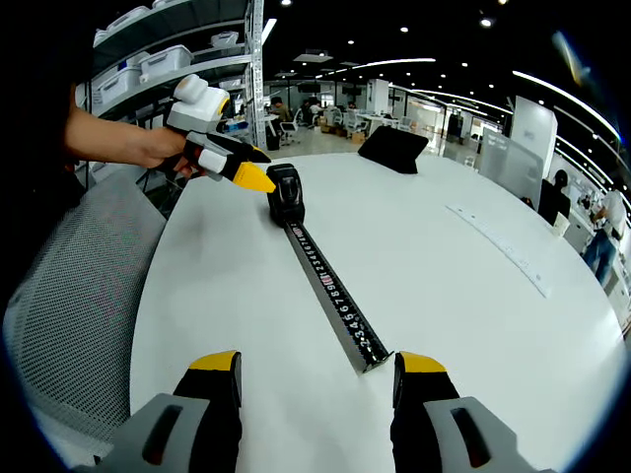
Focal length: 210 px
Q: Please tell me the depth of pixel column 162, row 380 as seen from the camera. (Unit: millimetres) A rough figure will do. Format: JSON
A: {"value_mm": 123}
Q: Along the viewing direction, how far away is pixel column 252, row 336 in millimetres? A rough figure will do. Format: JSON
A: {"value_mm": 173}
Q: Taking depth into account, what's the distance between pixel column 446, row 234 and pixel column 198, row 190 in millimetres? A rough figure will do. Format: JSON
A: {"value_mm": 567}
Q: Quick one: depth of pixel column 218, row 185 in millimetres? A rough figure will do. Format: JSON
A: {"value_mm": 480}
